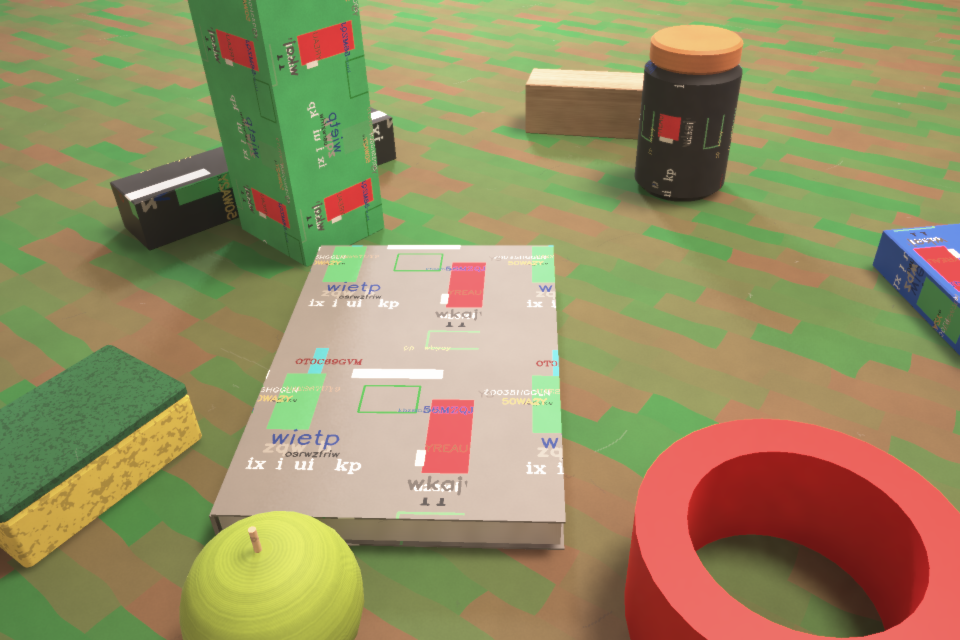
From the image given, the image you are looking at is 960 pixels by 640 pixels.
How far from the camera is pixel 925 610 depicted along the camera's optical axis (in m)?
0.240

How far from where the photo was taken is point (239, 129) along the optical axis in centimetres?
47.8

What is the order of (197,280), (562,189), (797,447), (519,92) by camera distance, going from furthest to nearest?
(519,92)
(562,189)
(197,280)
(797,447)

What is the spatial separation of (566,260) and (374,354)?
15.5cm

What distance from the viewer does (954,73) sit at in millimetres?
737

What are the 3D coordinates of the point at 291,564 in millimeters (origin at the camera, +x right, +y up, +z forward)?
(-60, -78, 253)

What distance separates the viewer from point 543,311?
1.389 ft

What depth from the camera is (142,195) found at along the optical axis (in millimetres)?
509

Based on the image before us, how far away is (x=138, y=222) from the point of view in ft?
1.677

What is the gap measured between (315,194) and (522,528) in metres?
0.257

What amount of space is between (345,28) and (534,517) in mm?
296

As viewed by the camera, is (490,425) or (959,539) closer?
(959,539)

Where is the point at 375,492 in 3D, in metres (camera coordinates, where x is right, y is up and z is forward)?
(-0.043, -0.071, 0.325)

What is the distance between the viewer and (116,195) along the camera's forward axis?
52.7 cm

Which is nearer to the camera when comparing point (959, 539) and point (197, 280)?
point (959, 539)

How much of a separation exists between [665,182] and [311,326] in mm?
267

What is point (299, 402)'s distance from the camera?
37.1cm
